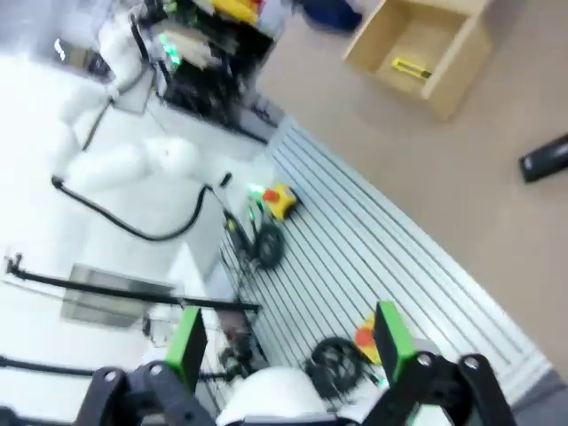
[request] As seen in the photo, which lies farther from the camera: the ribbed grey base plate located at (390,257) or the yellow stop button located at (278,201)? Answer in a sentence.
[reply] Between the ribbed grey base plate located at (390,257) and the yellow stop button located at (278,201), the one lying at greater depth is the yellow stop button.
[request] What is the depth value of the box located at (422,49)? Answer in a sentence.
[reply] By my estimate, the box located at (422,49) is 55.3 centimeters from the camera.
[request] Estimate, in the real 3D scene, the distance from the point at (444,101) to the yellow stop button located at (278,201). Answer in a sentence.
[reply] The vector from the point at (444,101) to the yellow stop button located at (278,201) has a length of 56.7 centimeters.
[request] In this picture, how far from the camera is the point at (87,27)? Answer in a sentence.
[reply] The camera's distance to the point at (87,27) comes out to 429.0 centimeters.
[request] What depth does the camera see the point at (343,297) at? Answer in a sentence.
[reply] By my estimate, the point at (343,297) is 76.1 centimeters from the camera.
[request] How far off is the point at (230,181) from whoever took this picture? Answer in a sentence.
[reply] In camera coordinates, the point at (230,181) has a depth of 97.4 centimeters.
